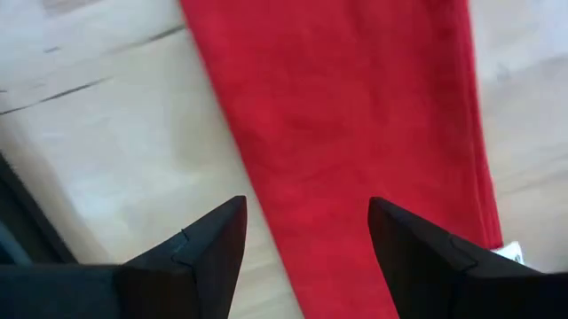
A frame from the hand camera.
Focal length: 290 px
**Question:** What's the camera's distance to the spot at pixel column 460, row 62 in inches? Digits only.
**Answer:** 5.2

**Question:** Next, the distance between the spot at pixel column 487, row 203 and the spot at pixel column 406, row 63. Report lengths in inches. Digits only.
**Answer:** 3.5

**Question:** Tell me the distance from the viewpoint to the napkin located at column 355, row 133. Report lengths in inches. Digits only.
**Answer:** 5.4

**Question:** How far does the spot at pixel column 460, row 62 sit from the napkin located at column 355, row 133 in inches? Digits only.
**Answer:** 2.3

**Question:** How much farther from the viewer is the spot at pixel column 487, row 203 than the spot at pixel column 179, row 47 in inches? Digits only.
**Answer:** 1.1

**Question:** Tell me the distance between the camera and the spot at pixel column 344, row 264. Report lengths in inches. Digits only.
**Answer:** 6.2

